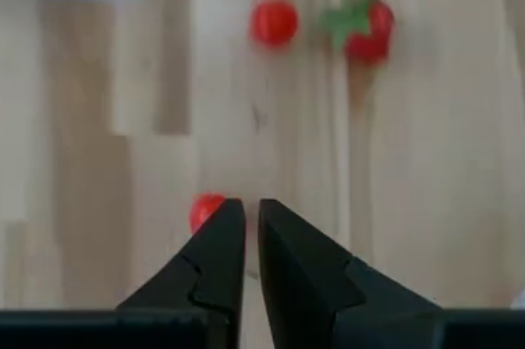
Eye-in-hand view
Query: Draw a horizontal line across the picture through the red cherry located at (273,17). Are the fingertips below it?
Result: Yes.
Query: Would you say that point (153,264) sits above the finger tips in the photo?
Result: No.
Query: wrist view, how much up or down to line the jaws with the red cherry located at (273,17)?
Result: Seen from the wrist camera, the red cherry located at (273,17) sits off the gripper axis vertically, at 3.9 cm up.
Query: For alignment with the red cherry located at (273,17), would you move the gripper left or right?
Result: From the hand's current position, the red cherry located at (273,17) is to the right.
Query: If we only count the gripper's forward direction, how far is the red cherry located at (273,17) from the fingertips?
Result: The axial distance from the jaws to the red cherry located at (273,17) is 14.9 cm.
